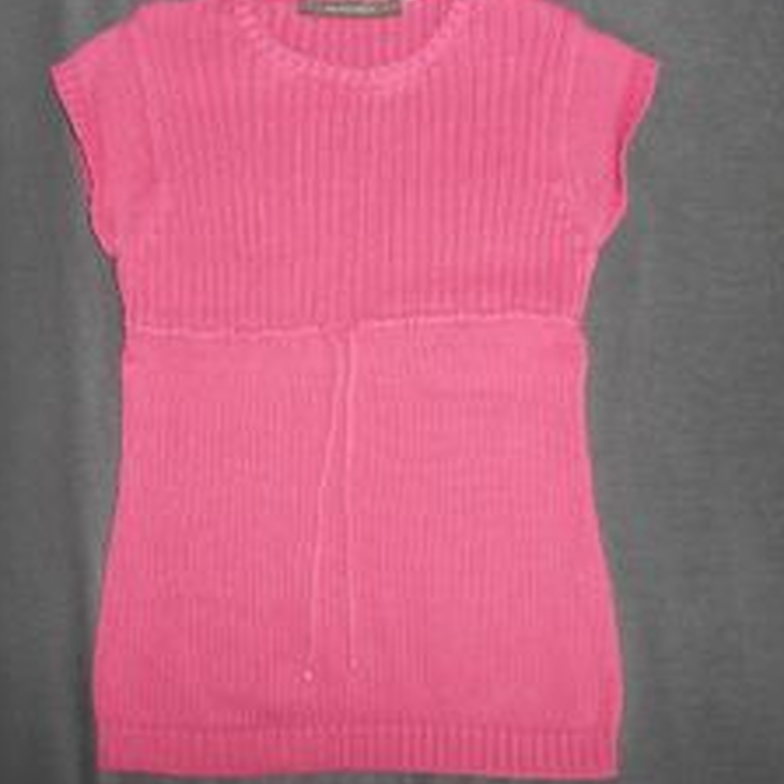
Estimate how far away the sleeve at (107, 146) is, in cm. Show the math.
Edge pixels: (89, 41), (118, 257)
Physical span ≈ 17.5 cm
Span in the image = sqrt((118 - 89)^2 + (257 - 41)^2) = 218 px
Focal length ≈ 920 px
Depth = focal length * physical span / span in the image = 920 * 17.5 / 218 = 73.9 cm
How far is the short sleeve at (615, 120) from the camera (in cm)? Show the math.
Edge pixels: (580, 21), (601, 246)
Physical span ≈ 18.2 cm
Span in the image = sqrt((601 - 580)^2 + (246 - 21)^2) = 226 px
Depth = focal length * physical span / span in the image = 920 * 18.2 / 226 = 74.1 cm
